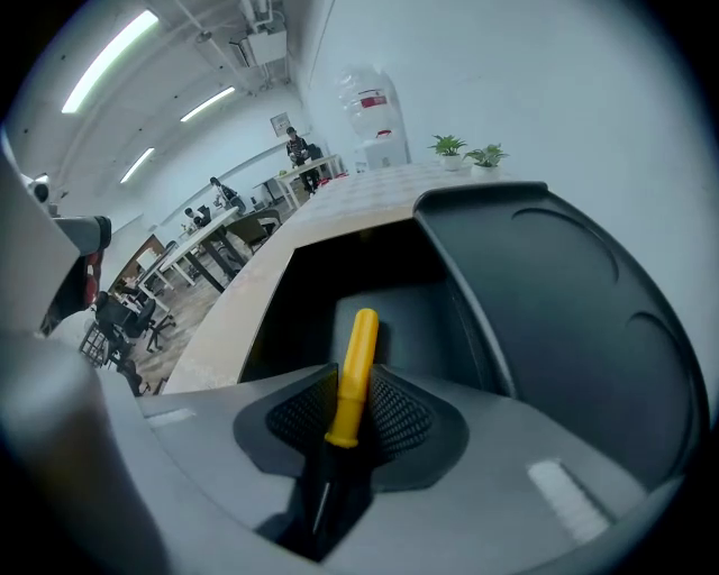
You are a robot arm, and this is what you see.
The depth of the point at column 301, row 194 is 3.77 metres.
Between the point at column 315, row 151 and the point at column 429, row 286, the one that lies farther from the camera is the point at column 315, row 151.
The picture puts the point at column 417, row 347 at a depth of 0.14 metres.
